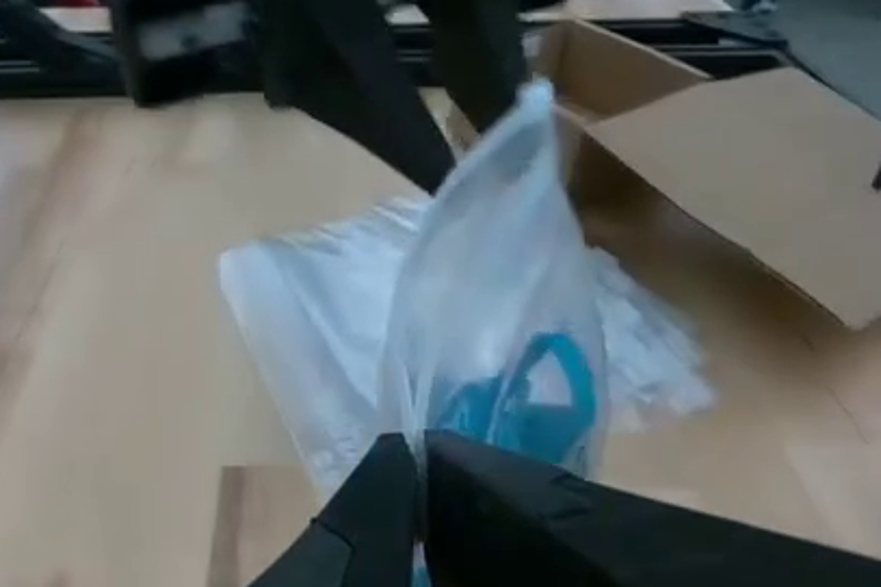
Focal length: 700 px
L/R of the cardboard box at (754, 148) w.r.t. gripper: right
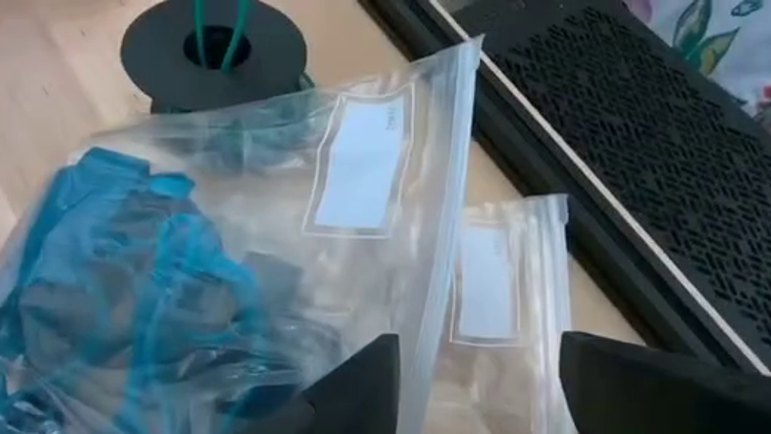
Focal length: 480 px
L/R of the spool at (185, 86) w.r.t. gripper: left
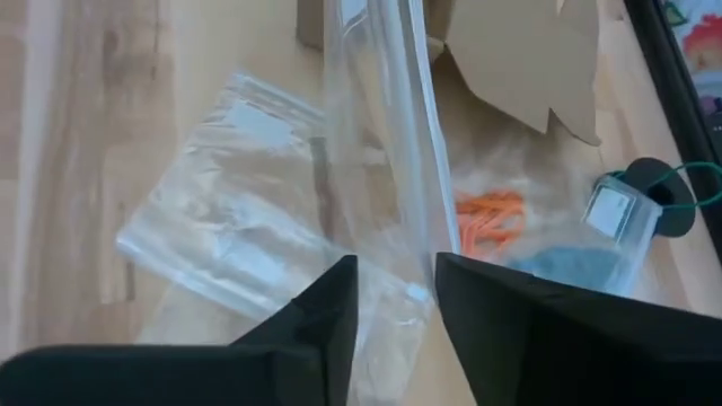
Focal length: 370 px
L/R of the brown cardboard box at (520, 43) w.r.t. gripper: right
